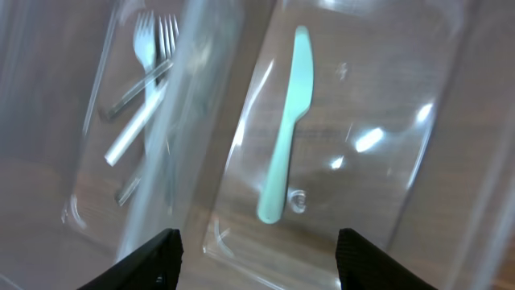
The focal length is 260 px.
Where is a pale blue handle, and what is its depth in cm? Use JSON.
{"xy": [270, 205], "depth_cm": 24.5}
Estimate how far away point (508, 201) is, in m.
0.193
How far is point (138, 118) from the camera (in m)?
0.287
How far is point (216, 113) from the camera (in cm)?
26.3
